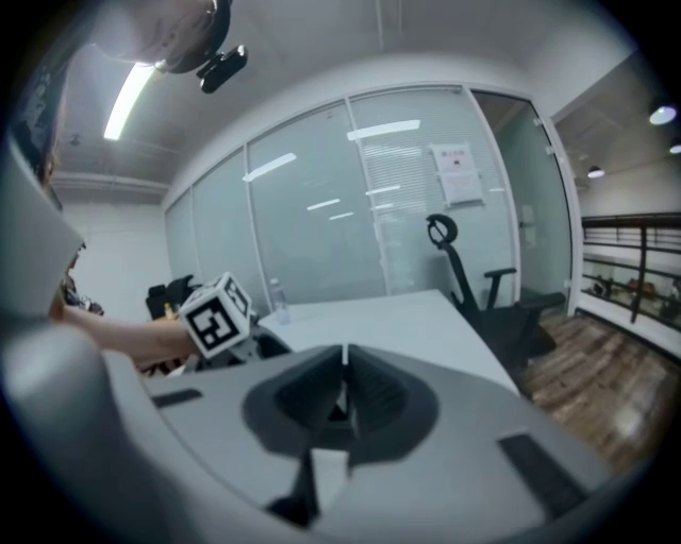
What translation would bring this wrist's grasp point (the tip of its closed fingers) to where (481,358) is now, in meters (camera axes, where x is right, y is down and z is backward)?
(0.326, 0.159, -0.169)

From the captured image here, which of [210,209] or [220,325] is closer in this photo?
[220,325]

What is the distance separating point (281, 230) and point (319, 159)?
2.175 feet

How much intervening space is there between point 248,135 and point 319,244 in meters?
1.494

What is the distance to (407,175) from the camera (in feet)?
3.309

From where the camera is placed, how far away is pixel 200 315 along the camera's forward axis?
12.8 cm

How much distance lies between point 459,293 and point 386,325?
836mm

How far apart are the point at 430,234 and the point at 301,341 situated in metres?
0.833

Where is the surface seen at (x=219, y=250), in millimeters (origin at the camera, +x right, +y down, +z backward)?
(-1403, -203, -1510)

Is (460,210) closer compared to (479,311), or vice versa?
(479,311)

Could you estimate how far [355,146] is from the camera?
1.050 metres

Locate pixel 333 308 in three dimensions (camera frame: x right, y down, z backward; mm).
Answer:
(-65, 227, -876)

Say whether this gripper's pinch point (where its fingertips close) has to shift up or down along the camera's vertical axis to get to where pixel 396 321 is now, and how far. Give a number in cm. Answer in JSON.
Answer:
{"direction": "down", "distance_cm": 15.4}

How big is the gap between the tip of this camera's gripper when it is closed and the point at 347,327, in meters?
0.545

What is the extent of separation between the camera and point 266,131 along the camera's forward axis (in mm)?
1178

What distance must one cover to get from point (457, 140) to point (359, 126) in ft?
2.526

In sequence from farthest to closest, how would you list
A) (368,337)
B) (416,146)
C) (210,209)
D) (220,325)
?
1. (210,209)
2. (416,146)
3. (368,337)
4. (220,325)

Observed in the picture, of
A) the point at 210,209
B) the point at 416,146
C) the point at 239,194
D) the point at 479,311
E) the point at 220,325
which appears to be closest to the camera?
the point at 220,325

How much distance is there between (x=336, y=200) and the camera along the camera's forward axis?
114.9cm

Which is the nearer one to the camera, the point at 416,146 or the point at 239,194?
the point at 416,146

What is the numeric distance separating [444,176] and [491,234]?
21.57 inches

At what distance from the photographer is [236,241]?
4.691 ft

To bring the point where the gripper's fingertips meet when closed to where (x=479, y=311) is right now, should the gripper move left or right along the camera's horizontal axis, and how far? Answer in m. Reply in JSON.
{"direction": "right", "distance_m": 0.619}

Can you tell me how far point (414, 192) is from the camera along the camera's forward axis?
101.7cm

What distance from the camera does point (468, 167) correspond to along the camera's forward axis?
0.881 metres

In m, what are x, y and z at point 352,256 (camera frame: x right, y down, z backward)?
(0.057, -0.088, -1.184)

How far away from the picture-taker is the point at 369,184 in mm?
1076
